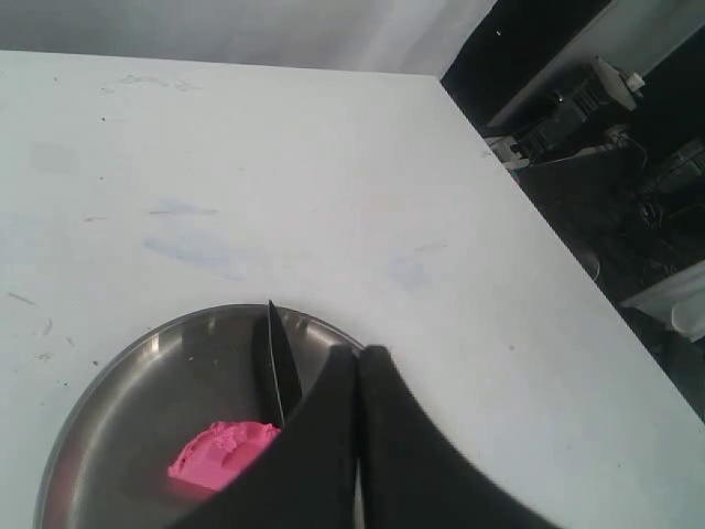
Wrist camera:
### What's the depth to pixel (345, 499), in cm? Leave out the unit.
6.4

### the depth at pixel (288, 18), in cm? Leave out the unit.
63.6

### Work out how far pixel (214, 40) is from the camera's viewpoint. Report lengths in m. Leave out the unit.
0.600

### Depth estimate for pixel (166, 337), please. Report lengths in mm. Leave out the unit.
345

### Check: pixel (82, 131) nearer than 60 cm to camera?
Yes.

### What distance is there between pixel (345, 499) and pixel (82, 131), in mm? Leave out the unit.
435

